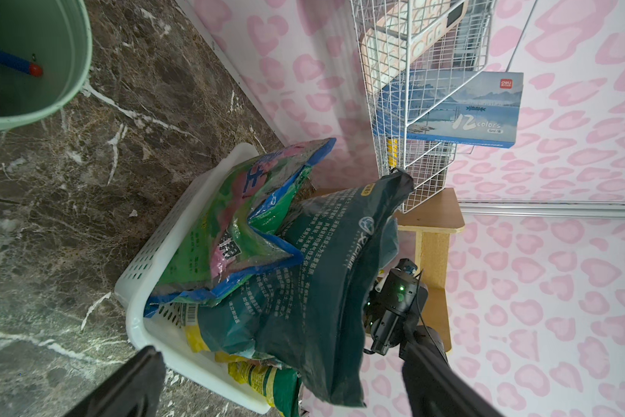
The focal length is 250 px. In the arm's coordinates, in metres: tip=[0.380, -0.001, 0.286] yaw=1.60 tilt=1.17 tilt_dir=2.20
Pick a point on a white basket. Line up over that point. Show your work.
White basket: at (167, 241)
Where the gripper would land: (6, 289)
Error right in the image ≈ 0.077 m
Error up in the image ≈ 0.038 m
Image right, in the arm's axes = (cos(yaw), sin(yaw)) = (cos(1.60), sin(1.60)) = (-0.029, 1.000)
Image up, in the arm's axes = (-sin(yaw), cos(yaw)) = (-1.000, -0.029)
Move = error right × image right + error up × image up = 0.077 × (-0.029, 1.000) + 0.038 × (-1.000, -0.029) = (-0.040, 0.076) m
New position = tip + move = (0.380, -0.001) + (-0.040, 0.076) = (0.340, 0.075) m
Distance to move = √((-0.040)² + 0.076²) = 0.086 m
Lined up before the move (within 0.02 m)? 0.086 ≥ 0.02, so no
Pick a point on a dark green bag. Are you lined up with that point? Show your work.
Dark green bag: at (290, 315)
Where the gripper would land: (6, 289)
Error right in the image ≈ 0.126 m
Error up in the image ≈ -0.026 m
Image right, in the arm's axes = (cos(yaw), sin(yaw)) = (cos(1.60), sin(1.60)) = (-0.029, 1.000)
Image up, in the arm's axes = (-sin(yaw), cos(yaw)) = (-1.000, -0.029)
Move = error right × image right + error up × image up = 0.126 × (-0.029, 1.000) + (-0.026) × (-1.000, -0.029) = (0.022, 0.127) m
New position = tip + move = (0.380, -0.001) + (0.022, 0.127) = (0.402, 0.126) m
Distance to move = √(0.022² + 0.127²) = 0.129 m
Lined up (within 0.02 m)? 0.129 ≥ 0.02, so no
